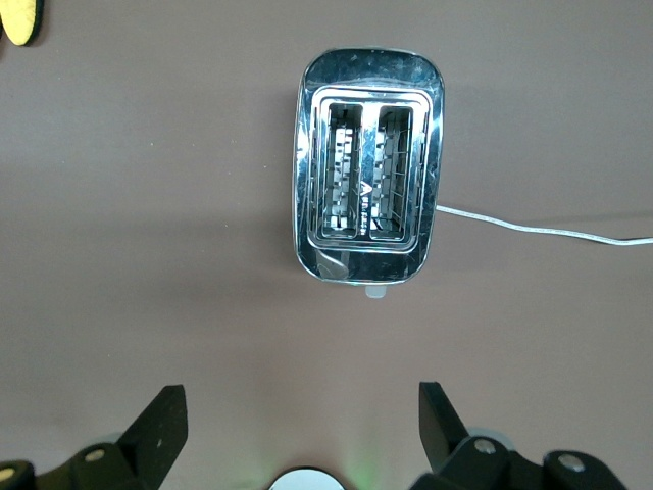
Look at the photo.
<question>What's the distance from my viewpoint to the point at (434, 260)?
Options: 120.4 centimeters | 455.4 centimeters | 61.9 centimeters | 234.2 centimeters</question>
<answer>61.9 centimeters</answer>
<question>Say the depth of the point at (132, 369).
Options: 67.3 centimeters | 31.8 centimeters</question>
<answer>67.3 centimeters</answer>
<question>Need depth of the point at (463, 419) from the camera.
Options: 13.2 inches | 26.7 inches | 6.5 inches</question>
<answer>26.7 inches</answer>
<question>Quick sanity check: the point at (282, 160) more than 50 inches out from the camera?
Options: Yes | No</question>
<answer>No</answer>
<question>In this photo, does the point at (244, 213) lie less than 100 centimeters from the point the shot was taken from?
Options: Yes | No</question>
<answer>Yes</answer>
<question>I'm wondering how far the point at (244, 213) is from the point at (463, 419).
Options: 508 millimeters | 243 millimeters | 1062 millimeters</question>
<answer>508 millimeters</answer>
